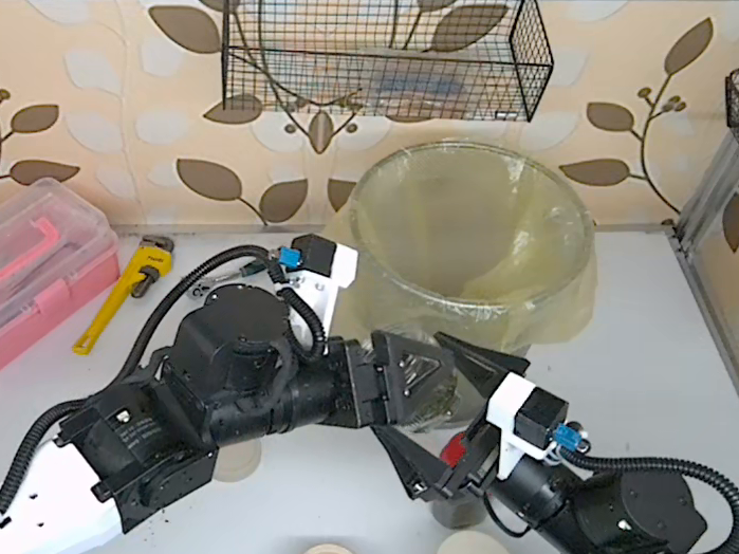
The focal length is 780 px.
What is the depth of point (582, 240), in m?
0.839
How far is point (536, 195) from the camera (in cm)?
90.2
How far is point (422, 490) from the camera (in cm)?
61.4
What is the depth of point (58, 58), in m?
1.031
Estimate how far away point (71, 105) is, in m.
1.086
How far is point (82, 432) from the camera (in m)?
0.498
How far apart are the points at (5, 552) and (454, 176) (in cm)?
69.3
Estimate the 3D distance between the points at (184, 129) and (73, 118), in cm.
15.7
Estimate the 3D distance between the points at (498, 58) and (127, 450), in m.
0.719
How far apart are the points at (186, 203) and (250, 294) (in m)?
0.741
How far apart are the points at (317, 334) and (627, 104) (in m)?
0.776
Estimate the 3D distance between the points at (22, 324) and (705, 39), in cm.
96.7
